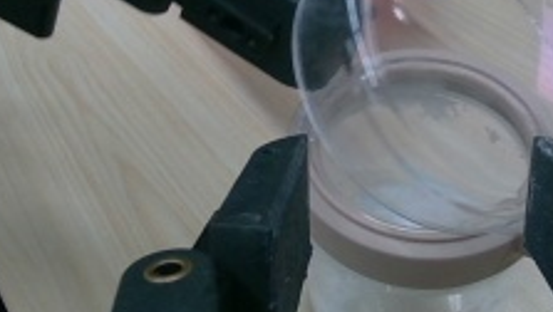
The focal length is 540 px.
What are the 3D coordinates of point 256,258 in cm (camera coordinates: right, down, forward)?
(-0.2, 1.3, 7.2)

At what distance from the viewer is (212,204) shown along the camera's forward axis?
26.1cm

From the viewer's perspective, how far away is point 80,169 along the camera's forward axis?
0.286 metres

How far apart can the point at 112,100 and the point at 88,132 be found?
0.97 inches

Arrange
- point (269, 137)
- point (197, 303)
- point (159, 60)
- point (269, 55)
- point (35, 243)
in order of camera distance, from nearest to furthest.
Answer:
point (197, 303) < point (269, 55) < point (35, 243) < point (269, 137) < point (159, 60)

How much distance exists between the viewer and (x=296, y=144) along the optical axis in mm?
98

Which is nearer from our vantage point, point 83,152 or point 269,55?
point 269,55

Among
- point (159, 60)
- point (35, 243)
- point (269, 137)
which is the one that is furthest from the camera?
point (159, 60)

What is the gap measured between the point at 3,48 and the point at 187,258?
33.6 centimetres

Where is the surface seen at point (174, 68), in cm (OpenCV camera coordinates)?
(-5.8, -5.2, 32.9)

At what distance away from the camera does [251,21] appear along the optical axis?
0.422ft

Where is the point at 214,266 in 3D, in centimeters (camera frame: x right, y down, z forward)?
(-0.8, 1.4, 7.1)

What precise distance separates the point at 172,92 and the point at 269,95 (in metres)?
0.054

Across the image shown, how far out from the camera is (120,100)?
0.316 m

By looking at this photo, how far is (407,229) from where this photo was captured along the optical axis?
13.5 centimetres

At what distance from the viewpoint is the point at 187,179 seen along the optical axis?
0.896ft

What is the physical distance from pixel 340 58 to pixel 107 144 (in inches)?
7.92

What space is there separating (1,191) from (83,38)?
11.7cm

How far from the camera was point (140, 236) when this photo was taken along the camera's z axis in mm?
256

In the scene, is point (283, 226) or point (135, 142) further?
point (135, 142)

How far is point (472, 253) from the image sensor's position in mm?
132

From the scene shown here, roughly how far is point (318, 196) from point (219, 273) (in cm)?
7.1

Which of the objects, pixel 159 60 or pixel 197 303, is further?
pixel 159 60
